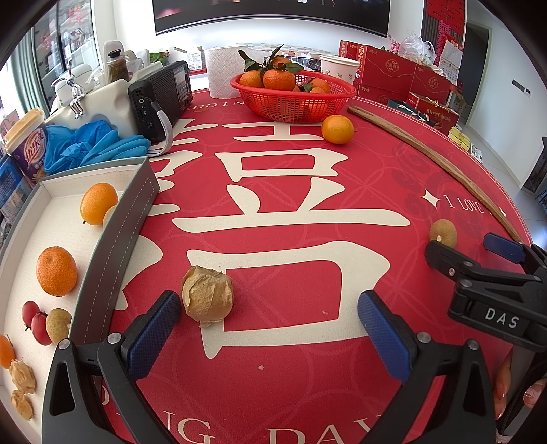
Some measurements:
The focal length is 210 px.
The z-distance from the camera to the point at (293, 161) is 18.9 cm.
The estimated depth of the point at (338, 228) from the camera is 14.3 cm.
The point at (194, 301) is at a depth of 9.0 cm.
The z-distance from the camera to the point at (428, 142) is 24.7 cm.
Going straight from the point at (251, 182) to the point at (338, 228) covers 8.0 cm.
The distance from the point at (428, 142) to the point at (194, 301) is 38.2 cm.
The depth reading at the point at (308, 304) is 11.2 cm.
